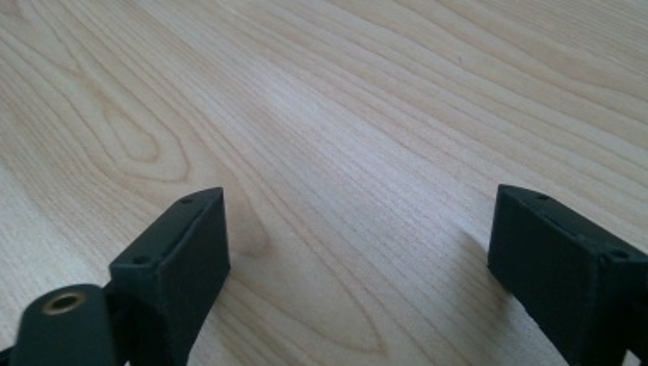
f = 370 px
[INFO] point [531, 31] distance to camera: 15.2 centimetres
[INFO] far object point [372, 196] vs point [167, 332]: Point [372, 196]
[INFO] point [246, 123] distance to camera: 12.9 centimetres
